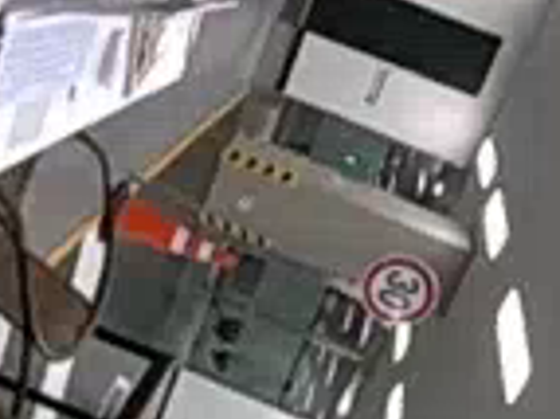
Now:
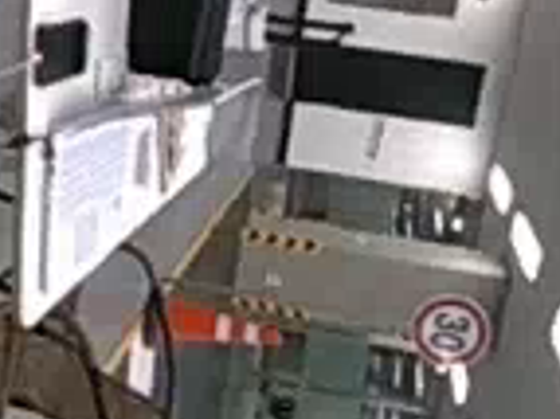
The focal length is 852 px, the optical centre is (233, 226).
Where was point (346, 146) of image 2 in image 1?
[347, 87]
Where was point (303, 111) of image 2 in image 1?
[312, 42]
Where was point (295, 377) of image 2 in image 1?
[246, 302]
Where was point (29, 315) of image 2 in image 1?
out of view
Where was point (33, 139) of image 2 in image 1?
out of view
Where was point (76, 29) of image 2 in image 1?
out of view
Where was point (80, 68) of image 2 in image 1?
out of view
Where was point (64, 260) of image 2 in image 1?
out of view
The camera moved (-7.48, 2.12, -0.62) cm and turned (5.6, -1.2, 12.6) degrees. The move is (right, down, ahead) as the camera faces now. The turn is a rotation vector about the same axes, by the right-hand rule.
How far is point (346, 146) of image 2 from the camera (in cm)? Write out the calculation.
In image 1: (347, 87)
Lens distortion: small
Corrected for the turn = (347, 87) rotated by (-5.6, 1.2, -12.6) degrees = (340, 147)
Parallax in x = 340 - 346 = -6 px, too small to triangulate
Depth ≈ 936.8 cm
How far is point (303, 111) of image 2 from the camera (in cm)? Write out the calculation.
In image 1: (312, 42)
Lens distortion: small
Corrected for the turn = (312, 42) rotated by (-5.6, 1.2, -12.6) degrees = (296, 112)
Parallax in x = 296 - 303 = -7 px, too small to triangulate
Depth ≈ 934.6 cm
